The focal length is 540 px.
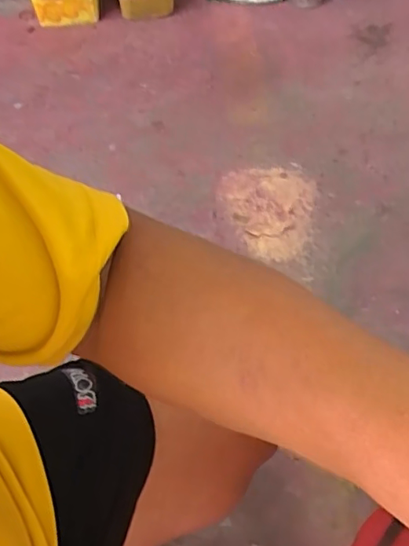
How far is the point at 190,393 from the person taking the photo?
26.6 centimetres

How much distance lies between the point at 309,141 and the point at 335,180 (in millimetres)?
137

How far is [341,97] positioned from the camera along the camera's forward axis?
4.525ft

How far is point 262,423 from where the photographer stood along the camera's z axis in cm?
24.1

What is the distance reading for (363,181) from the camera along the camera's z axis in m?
1.18

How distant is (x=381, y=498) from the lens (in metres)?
0.20

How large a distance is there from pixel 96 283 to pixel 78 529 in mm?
316

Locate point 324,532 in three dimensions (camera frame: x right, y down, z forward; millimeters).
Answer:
(176, 381, 795)

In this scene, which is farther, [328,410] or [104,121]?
[104,121]

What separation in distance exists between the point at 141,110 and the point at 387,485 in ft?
4.25

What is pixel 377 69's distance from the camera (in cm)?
139.9

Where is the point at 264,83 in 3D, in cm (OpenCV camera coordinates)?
(15.4, -48.8, 141.1)

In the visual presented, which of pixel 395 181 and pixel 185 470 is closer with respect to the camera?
pixel 185 470

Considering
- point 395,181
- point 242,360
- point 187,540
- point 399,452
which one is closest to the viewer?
point 399,452

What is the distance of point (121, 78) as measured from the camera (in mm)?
1480

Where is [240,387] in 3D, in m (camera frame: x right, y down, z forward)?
(0.016, 0.051, 0.242)

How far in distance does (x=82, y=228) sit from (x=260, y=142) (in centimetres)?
108.1

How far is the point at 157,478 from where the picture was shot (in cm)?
51.4

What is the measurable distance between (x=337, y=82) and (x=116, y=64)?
613 millimetres

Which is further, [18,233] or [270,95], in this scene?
[270,95]

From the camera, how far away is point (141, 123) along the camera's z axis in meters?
1.34

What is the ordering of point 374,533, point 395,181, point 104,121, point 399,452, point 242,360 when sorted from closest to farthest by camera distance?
point 399,452 < point 242,360 < point 374,533 < point 395,181 < point 104,121

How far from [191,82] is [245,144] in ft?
0.95
